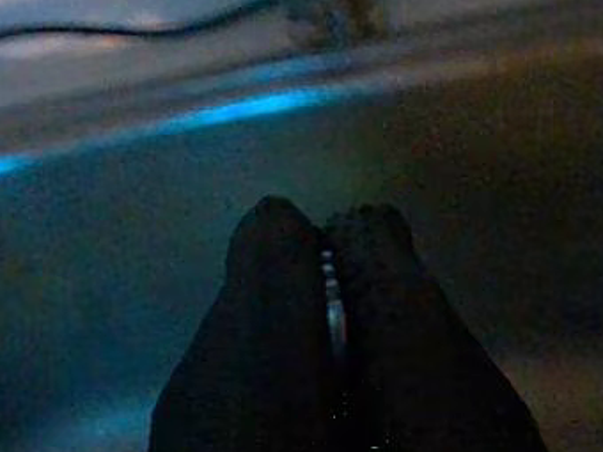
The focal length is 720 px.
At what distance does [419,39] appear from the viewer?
28.9 centimetres

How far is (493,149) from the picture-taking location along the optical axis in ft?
0.94

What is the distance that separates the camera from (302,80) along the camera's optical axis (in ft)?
0.93

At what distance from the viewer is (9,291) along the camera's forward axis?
0.31 meters

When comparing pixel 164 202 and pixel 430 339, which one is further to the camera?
pixel 164 202

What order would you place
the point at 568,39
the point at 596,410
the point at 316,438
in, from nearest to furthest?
1. the point at 316,438
2. the point at 568,39
3. the point at 596,410

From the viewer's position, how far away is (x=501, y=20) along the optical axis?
0.29m

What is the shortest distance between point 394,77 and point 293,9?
0.05 meters

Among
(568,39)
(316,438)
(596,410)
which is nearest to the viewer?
(316,438)

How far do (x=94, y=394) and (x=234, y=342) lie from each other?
301 mm

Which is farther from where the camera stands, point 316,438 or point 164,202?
point 164,202

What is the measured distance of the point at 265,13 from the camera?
332mm

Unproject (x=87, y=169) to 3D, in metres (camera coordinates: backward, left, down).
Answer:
(-0.295, 0.091, -0.024)

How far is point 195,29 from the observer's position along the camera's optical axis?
0.34 meters

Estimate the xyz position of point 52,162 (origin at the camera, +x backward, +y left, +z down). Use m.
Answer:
(-0.293, 0.105, -0.027)

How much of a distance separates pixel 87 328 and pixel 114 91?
111mm

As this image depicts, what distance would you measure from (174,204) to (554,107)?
0.16 meters

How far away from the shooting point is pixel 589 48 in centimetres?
26.6

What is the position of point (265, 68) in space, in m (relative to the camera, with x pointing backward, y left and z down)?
(-0.294, 0.016, -0.066)

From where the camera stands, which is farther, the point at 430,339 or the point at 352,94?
the point at 352,94

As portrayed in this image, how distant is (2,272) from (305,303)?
26.8cm

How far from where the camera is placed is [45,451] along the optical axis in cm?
34.1

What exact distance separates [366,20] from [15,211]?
0.566 ft
